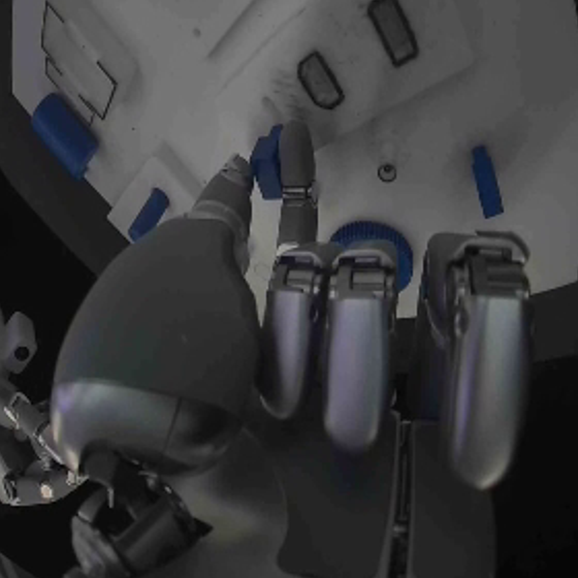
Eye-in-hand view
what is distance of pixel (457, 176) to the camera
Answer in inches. 5.1 in
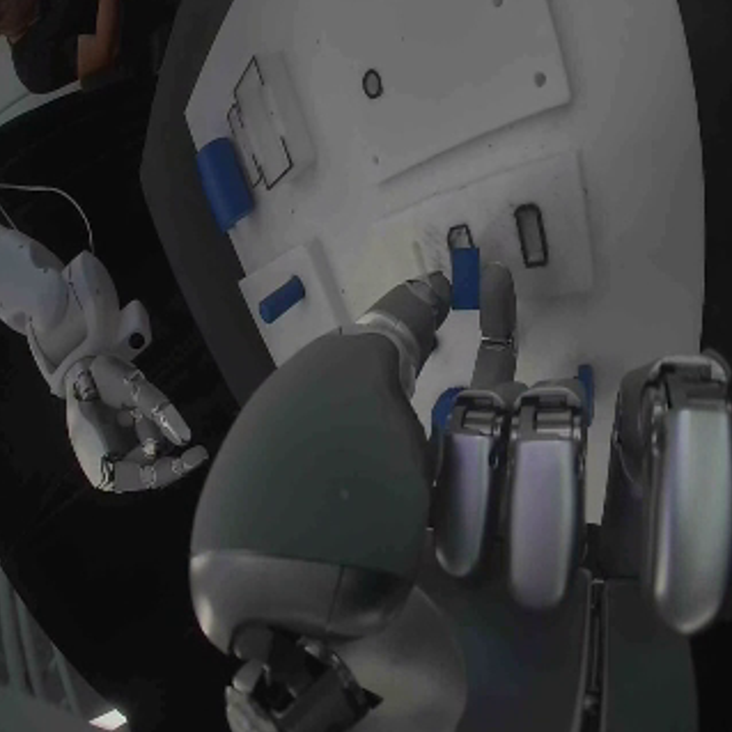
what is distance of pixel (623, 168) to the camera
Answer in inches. 3.4 in
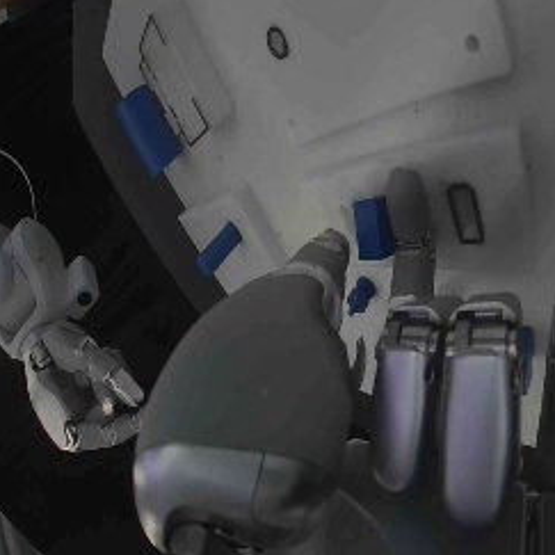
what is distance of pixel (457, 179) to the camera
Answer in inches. 3.9 in
